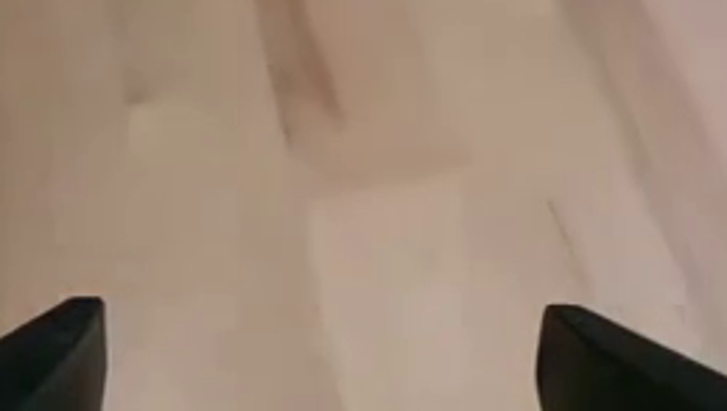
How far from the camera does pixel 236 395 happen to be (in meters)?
0.249

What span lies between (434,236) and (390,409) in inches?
2.16

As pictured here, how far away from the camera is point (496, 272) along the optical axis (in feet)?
0.876

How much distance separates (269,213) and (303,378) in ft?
0.176

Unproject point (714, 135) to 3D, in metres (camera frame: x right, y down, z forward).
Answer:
(0.105, -0.021, 0.290)

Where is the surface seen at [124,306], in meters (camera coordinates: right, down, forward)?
(-0.071, 0.030, 0.262)

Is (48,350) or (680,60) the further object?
(680,60)

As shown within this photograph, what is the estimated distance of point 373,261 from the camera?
0.269m

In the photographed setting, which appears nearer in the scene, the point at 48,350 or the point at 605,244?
the point at 48,350

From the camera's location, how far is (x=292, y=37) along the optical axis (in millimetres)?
313

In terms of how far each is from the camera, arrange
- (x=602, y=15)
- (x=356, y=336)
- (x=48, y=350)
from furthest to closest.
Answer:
(x=602, y=15), (x=356, y=336), (x=48, y=350)

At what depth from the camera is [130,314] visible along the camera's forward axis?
26.1cm

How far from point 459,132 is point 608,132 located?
0.045 meters

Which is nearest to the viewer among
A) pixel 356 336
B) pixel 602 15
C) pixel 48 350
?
pixel 48 350

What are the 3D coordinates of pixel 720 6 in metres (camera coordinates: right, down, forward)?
(0.117, -0.066, 0.317)

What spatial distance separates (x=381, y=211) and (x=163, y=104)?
0.275 ft

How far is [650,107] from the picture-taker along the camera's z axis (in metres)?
0.296

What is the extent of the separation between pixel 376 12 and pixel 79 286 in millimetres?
139

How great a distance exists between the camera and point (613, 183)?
282mm

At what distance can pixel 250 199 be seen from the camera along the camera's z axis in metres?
0.280

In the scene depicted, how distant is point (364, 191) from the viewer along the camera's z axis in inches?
11.06

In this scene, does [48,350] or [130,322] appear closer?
[48,350]

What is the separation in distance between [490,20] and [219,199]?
11.3cm
